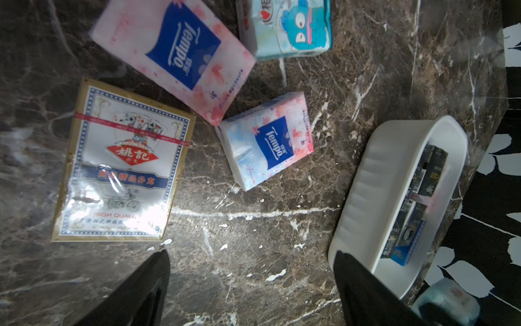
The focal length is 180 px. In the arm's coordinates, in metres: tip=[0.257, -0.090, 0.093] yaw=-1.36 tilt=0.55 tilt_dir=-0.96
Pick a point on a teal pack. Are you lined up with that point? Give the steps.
Teal pack: at (283, 27)
Where the gripper would land: (211, 197)
Gap right in the picture: about 0.049 m
Gap up in the picture: about 0.122 m
Picture right, in the arm's axes = (cos(yaw), sin(yaw)) = (cos(-1.36), sin(-1.36)) = (0.209, -0.978)
Picture up, in the arm's axes = (-sin(yaw), cos(yaw)) = (0.978, 0.209)
Move = gap right * picture right + gap up * picture up = 0.049 * (0.209, -0.978) + 0.122 * (0.978, 0.209) = (0.130, -0.022) m
Target = tip + move = (0.257, -0.090) + (0.130, -0.022) = (0.387, -0.112) m
Length of the move = sqrt(0.130^2 + (-0.022)^2) = 0.132 m
Lined up (within 0.02 m)? 0.132 >= 0.02, so no
